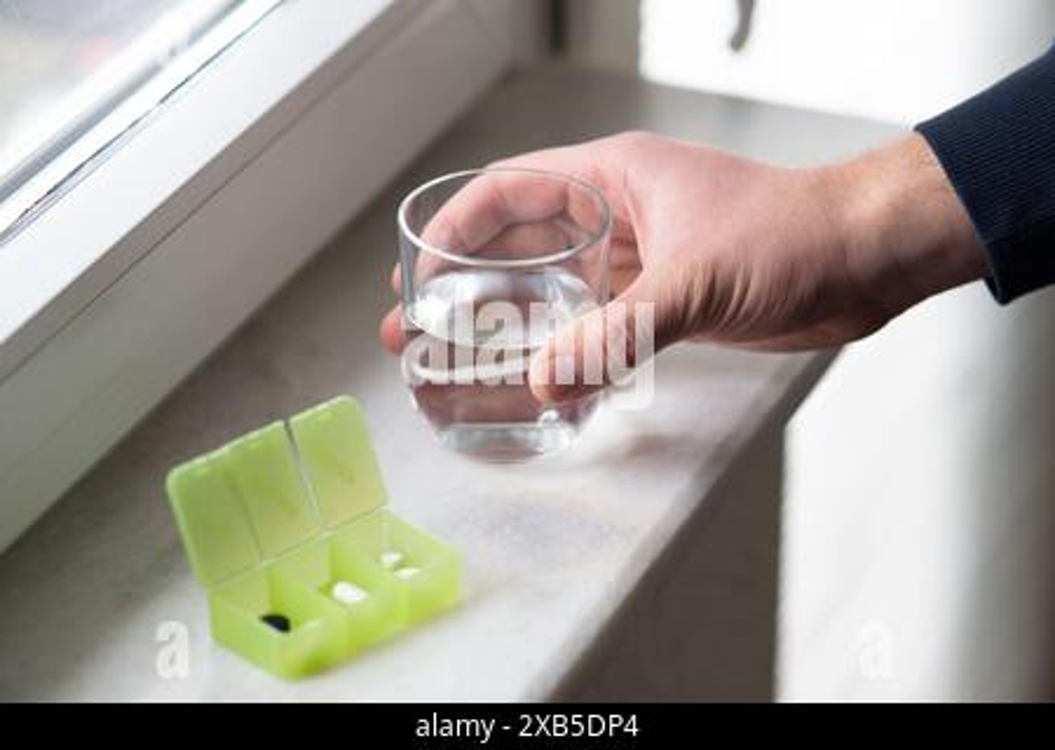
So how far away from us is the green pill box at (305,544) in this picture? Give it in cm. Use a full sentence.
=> The distance between the lens and the green pill box at (305,544) is 86.5 cm.
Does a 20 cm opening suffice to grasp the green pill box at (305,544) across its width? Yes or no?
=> yes
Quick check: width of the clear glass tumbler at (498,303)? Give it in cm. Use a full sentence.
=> The breadth of the clear glass tumbler at (498,303) is about 6.8 cm.
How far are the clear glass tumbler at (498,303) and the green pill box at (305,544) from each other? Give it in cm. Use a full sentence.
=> Going straight from the clear glass tumbler at (498,303) to the green pill box at (305,544) covers 11.4 cm.
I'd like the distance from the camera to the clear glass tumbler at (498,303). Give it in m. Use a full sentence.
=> Along the camera's viewing axis, the clear glass tumbler at (498,303) is 0.919 m out.
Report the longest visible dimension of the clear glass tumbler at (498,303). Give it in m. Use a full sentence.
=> The estimate for the length of the clear glass tumbler at (498,303) is 0.099 m.
